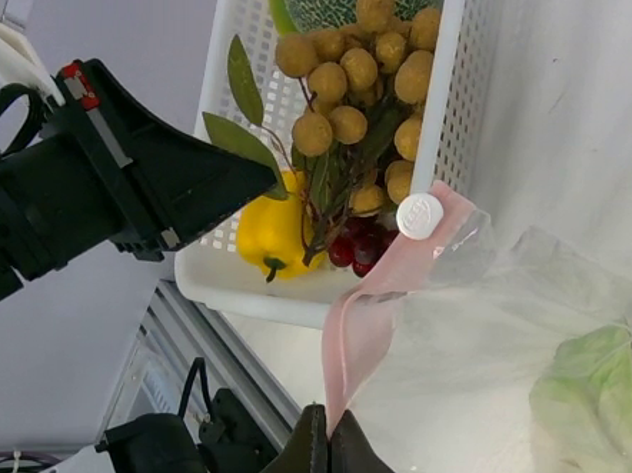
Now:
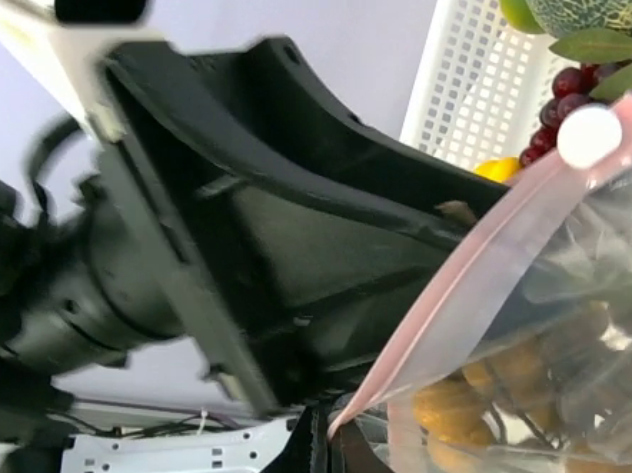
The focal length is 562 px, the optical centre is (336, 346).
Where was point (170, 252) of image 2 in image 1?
moved
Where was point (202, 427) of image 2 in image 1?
[16, 470]
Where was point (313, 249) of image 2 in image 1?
moved
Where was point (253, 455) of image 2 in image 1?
out of view
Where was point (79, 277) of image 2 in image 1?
moved
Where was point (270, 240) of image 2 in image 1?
moved
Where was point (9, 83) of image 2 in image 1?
out of view
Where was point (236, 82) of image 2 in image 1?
moved
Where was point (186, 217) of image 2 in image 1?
moved
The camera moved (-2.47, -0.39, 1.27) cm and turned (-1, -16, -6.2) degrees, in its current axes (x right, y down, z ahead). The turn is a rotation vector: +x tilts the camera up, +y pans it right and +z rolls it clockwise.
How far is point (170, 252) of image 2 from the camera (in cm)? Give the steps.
Same point in image 1: it moved, so can't triangulate
Depth ≈ 14.5 cm
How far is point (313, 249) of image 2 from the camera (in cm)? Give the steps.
Same point in image 1: it moved, so can't triangulate
Depth ≈ 14.6 cm
